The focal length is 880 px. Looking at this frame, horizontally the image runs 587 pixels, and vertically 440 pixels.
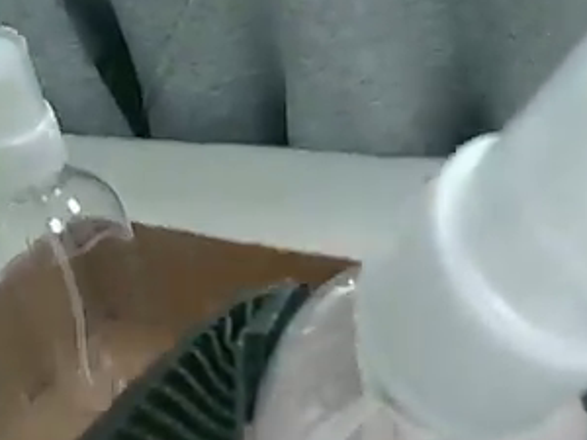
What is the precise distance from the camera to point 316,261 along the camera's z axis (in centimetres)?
30.8

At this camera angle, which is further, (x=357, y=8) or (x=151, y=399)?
(x=357, y=8)

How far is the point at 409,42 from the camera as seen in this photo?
16.03 inches

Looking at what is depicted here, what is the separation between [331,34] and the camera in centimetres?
41.8

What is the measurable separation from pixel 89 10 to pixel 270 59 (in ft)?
0.356

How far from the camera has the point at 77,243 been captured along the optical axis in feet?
0.970

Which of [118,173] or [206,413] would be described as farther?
[118,173]

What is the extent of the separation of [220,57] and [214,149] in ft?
0.190

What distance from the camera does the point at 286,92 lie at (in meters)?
0.456

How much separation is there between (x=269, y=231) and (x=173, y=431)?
32.3 centimetres

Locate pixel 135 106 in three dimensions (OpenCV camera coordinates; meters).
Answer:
(-0.088, -0.065, 0.522)

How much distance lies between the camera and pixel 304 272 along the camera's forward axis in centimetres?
31.5

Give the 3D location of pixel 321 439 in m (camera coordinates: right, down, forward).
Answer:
(0.004, 0.027, 0.109)

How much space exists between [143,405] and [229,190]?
1.178ft

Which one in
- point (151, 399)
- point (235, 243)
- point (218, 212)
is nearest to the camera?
point (151, 399)

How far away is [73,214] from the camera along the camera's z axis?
280 millimetres

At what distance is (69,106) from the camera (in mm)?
520

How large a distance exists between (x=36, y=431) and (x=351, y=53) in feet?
0.692

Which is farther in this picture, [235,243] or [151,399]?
[235,243]

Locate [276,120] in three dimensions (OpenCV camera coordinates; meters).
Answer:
(-0.009, -0.053, 0.478)

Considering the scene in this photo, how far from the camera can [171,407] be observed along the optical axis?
4.26 inches

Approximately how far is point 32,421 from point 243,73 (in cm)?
20.1

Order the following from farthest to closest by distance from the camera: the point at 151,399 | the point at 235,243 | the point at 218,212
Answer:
the point at 218,212 → the point at 235,243 → the point at 151,399
